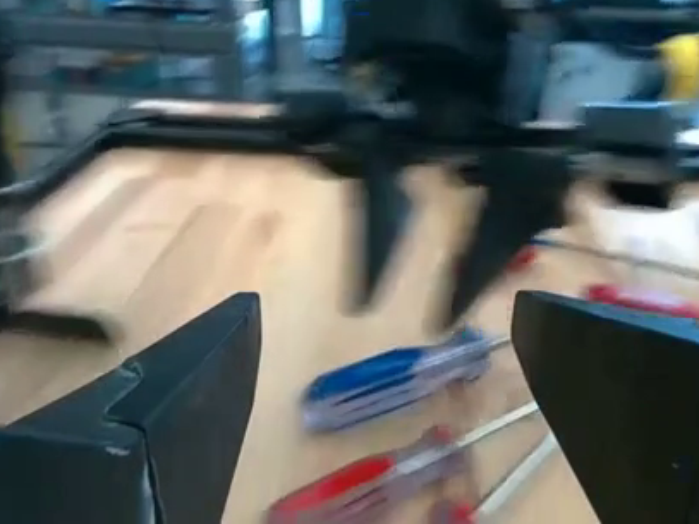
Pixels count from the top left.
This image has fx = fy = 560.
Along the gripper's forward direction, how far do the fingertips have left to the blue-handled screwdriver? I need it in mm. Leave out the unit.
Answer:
149
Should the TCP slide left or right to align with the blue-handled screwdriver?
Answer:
right
